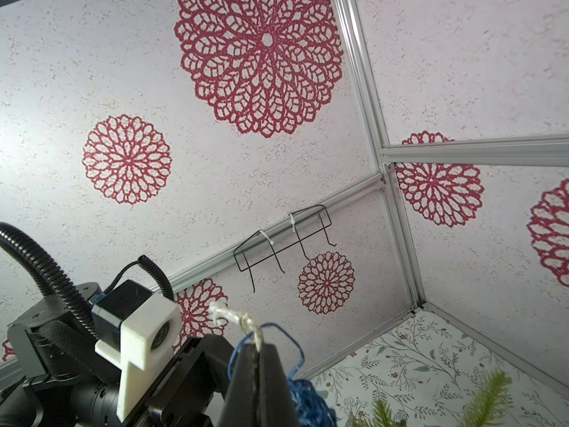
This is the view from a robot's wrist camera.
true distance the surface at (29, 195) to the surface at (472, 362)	974 mm.
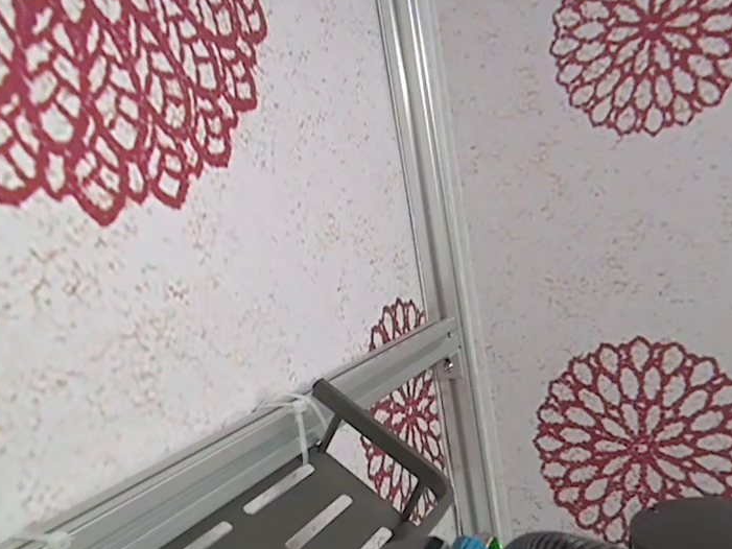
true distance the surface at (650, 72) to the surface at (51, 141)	527 mm.
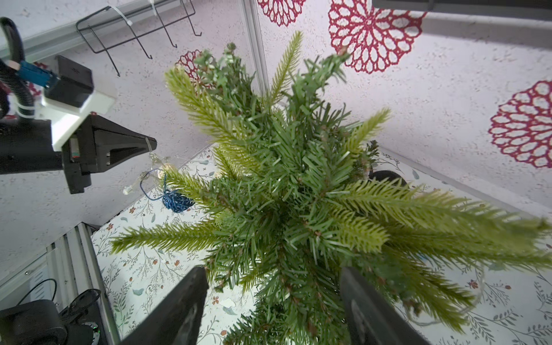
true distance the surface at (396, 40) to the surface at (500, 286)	476 mm.
